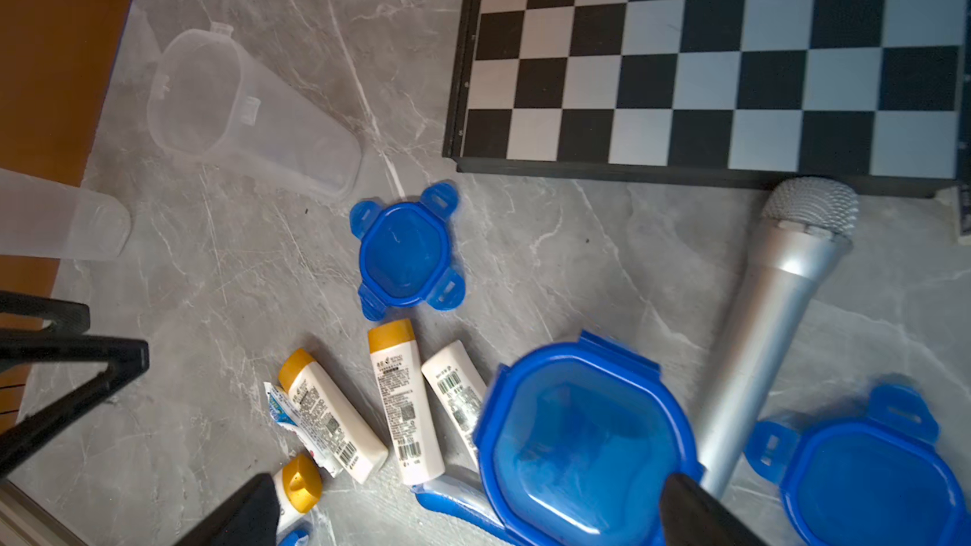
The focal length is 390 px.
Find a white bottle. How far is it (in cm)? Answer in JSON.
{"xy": [393, 346], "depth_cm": 31.8}
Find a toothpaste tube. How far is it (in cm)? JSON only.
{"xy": [323, 458], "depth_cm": 33.7}
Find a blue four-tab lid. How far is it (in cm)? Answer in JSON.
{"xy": [872, 496], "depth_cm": 23.2}
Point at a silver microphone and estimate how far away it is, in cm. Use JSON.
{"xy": [799, 243], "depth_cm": 22.5}
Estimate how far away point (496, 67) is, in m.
0.294
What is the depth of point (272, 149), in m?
0.265
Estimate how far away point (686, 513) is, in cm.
8.5
